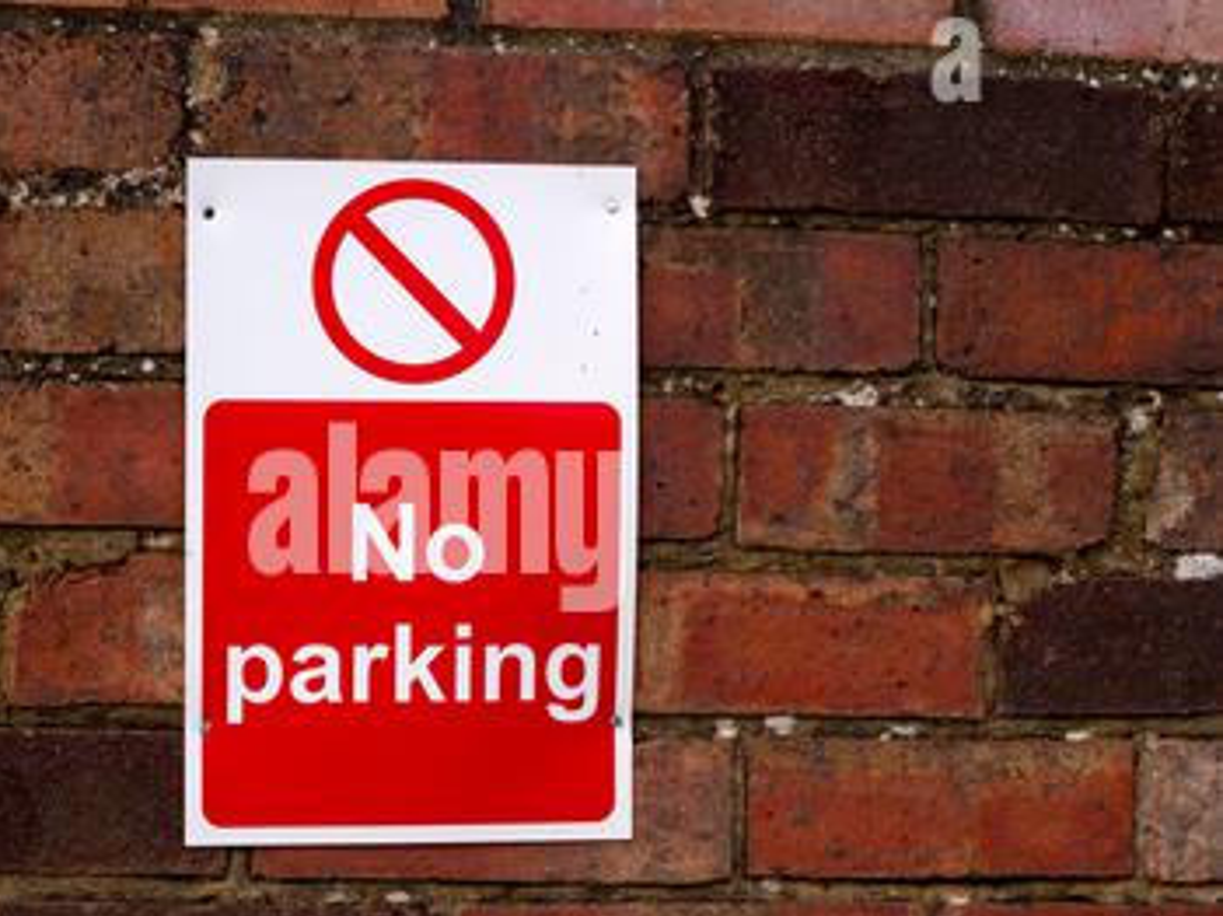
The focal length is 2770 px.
how long is the brick near <445, 106>
Measure in meters. It's about 0.21 m long.
